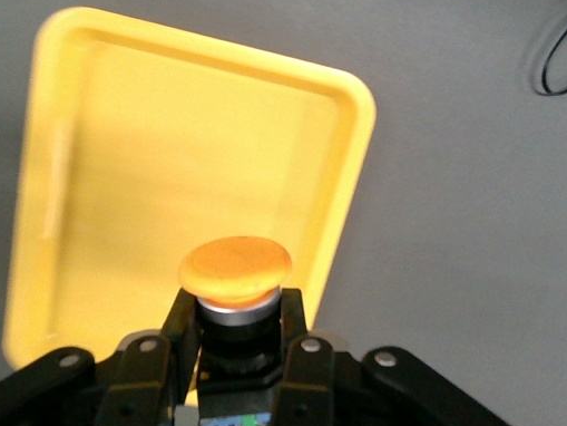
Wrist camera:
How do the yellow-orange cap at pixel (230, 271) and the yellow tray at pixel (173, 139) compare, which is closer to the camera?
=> the yellow-orange cap
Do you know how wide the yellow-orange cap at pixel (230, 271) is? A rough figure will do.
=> 4 cm
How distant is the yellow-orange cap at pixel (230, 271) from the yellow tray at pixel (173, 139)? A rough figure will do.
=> 24 cm
